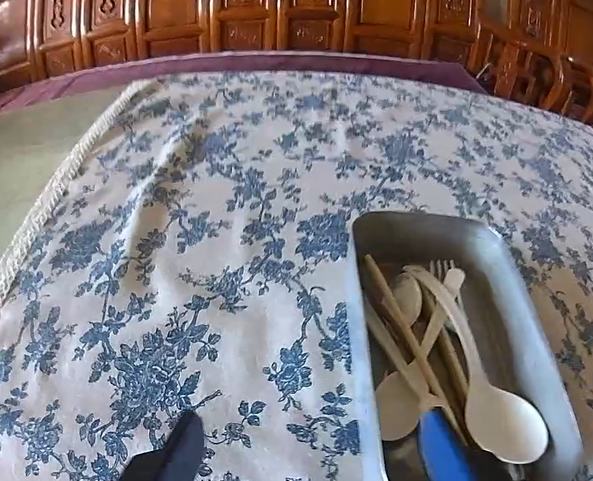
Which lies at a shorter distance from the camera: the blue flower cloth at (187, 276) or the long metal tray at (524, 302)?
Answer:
The long metal tray
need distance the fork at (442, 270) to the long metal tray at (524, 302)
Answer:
7.6 cm
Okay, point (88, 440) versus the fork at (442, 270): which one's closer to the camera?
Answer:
Point (88, 440)
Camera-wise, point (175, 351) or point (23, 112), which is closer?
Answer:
Point (175, 351)
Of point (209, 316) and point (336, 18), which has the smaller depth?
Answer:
Point (209, 316)
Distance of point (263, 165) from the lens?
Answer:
43.2 cm
